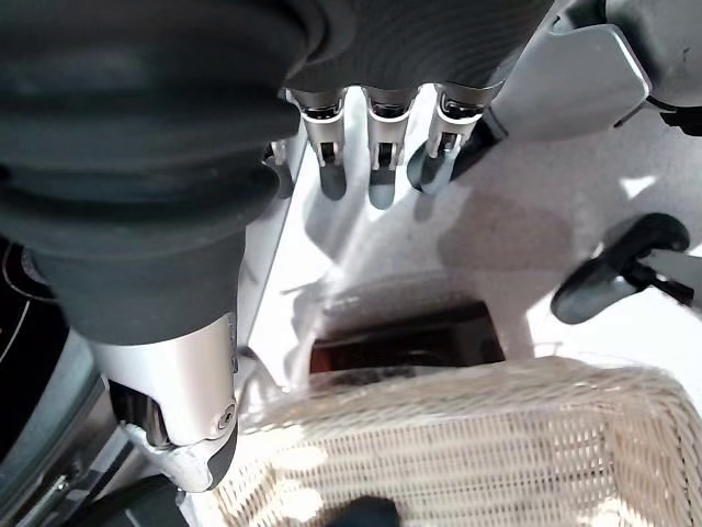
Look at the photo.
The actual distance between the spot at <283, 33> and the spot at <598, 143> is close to 0.594 meters.
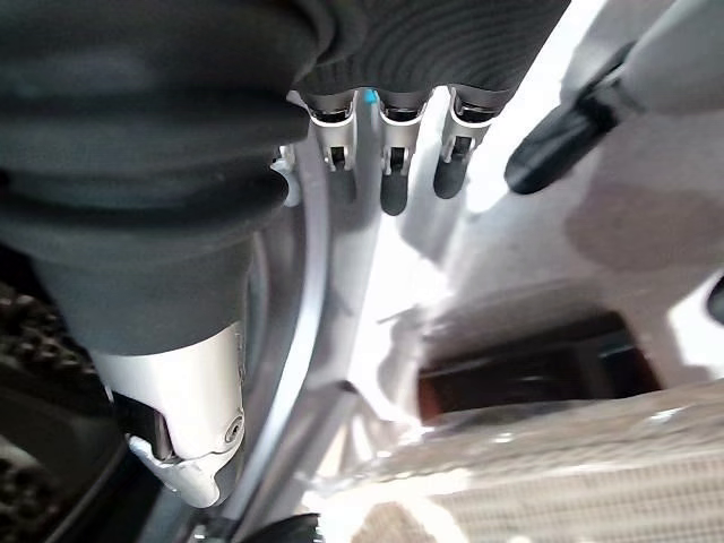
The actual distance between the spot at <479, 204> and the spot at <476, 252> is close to 0.077 meters.
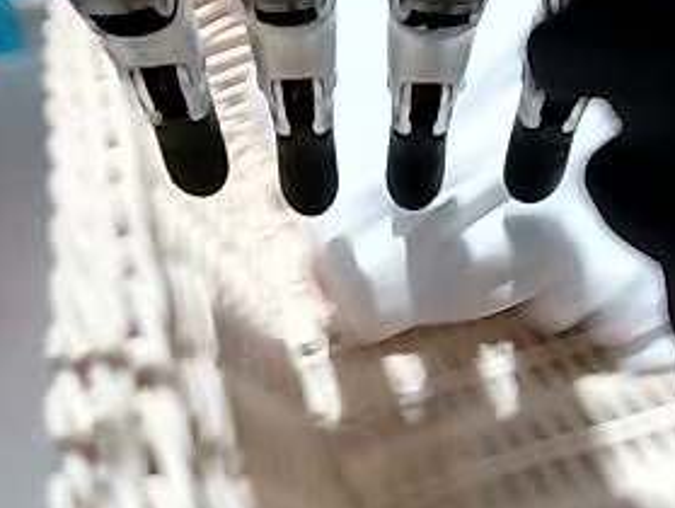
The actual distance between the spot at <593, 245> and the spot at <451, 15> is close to 0.081 meters.
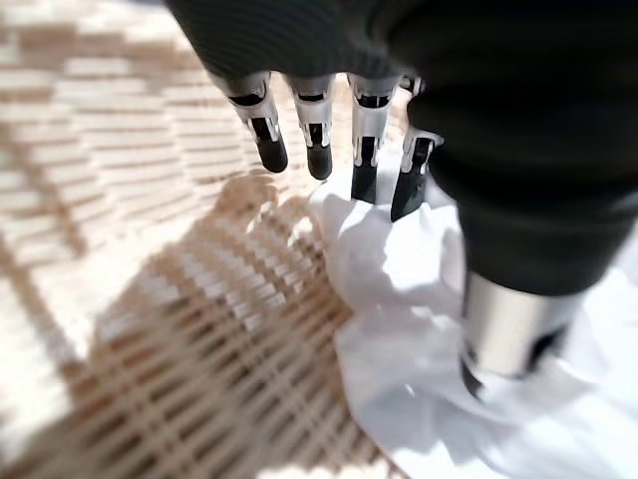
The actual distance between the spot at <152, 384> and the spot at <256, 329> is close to 0.044 meters.
